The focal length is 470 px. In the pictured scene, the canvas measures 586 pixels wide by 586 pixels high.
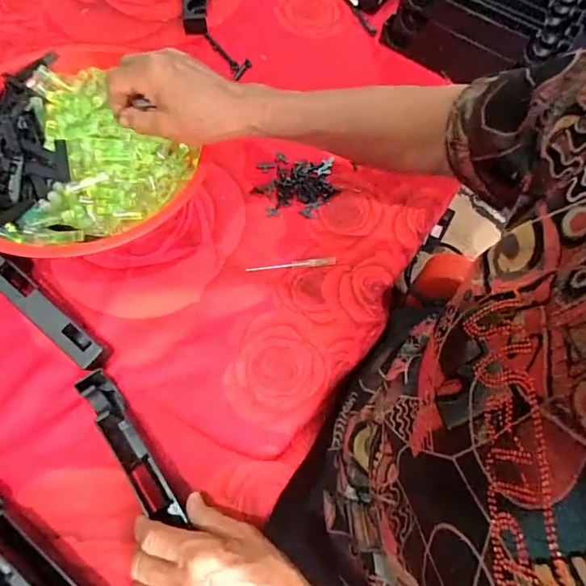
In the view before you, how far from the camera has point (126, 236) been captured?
0.396m

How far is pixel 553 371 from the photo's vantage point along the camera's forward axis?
0.208 metres

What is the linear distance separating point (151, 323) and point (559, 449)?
340mm

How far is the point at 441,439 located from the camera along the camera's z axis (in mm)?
271

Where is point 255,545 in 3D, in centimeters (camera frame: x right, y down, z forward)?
(-2.5, 16.7, 31.5)

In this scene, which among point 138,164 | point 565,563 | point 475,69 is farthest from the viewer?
point 475,69

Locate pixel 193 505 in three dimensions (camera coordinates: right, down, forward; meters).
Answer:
(-0.073, 0.156, 0.349)

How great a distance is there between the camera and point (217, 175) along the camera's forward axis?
0.528 meters

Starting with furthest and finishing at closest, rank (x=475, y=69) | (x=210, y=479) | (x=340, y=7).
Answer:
(x=340, y=7) > (x=475, y=69) > (x=210, y=479)

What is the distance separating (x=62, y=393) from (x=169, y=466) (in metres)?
0.114

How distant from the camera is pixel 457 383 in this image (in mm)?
267

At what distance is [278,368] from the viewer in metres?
0.430

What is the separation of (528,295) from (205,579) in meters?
0.245

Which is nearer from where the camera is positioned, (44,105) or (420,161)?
(420,161)

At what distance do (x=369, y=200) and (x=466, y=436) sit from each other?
0.320 meters

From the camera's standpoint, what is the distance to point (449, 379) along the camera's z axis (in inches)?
10.75

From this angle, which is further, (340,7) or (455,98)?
(340,7)

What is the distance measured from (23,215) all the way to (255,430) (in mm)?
279

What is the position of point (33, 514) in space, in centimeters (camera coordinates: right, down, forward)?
(-20.0, 17.1, 36.6)

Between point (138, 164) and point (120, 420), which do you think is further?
point (138, 164)

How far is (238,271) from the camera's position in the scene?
18.46 inches

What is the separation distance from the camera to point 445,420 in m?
0.270

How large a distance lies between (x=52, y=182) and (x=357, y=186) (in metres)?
0.309
